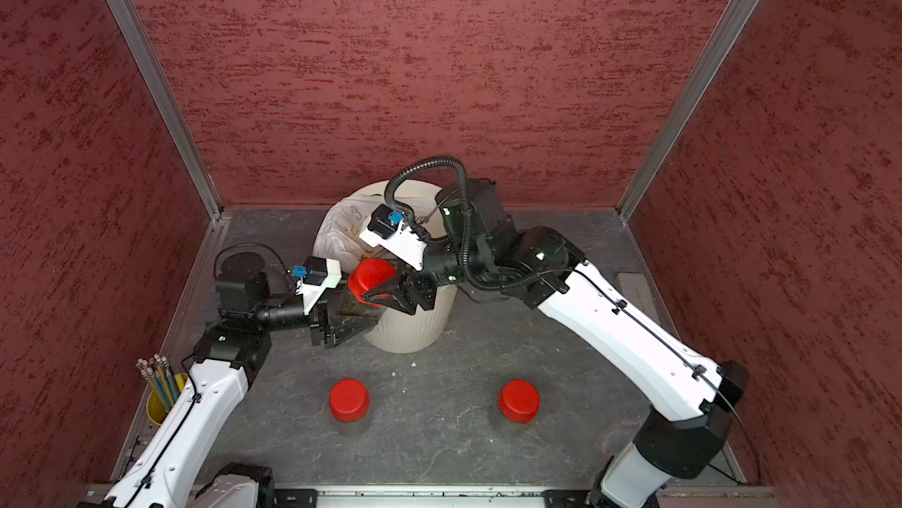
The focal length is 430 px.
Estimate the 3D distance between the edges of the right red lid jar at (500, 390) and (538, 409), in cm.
7.3
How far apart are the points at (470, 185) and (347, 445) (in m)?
0.591
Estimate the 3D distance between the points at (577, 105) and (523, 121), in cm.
12.5
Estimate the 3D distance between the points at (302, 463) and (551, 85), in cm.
94.9
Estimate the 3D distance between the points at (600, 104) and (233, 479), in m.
1.060
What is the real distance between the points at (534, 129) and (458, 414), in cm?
69.3
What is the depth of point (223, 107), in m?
1.026
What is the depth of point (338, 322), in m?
0.623
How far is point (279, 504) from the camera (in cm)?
76.1
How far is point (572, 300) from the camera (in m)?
0.450
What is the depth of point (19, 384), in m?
0.634
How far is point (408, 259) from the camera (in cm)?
54.9
